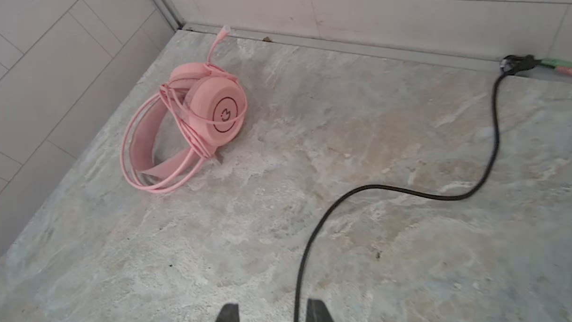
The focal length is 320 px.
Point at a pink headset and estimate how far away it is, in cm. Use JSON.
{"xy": [219, 111], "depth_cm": 46.6}
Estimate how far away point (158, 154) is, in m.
0.569
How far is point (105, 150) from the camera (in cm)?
62.8
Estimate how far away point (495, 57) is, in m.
0.445
